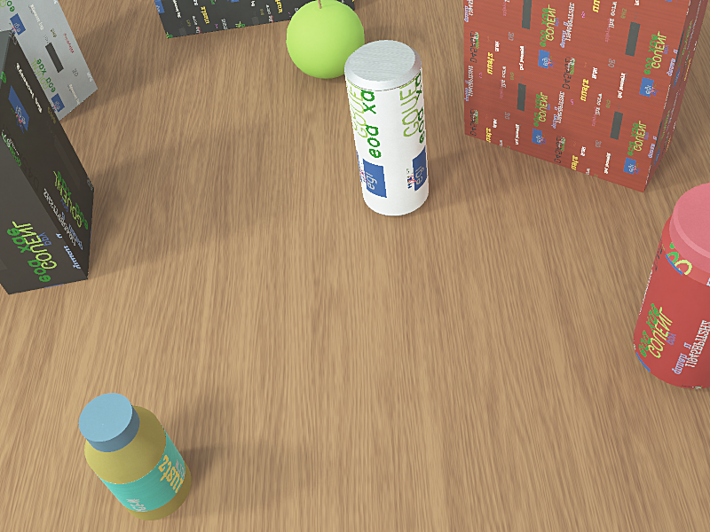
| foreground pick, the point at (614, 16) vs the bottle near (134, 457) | bottle near (134, 457) |
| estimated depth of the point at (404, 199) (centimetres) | 62.1 |
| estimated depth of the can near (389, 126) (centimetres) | 56.2 |
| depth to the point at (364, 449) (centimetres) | 51.9 |
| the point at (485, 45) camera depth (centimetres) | 60.7 |
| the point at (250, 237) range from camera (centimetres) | 64.4 |
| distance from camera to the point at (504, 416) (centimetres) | 52.2 |
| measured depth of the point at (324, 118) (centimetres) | 72.4 |
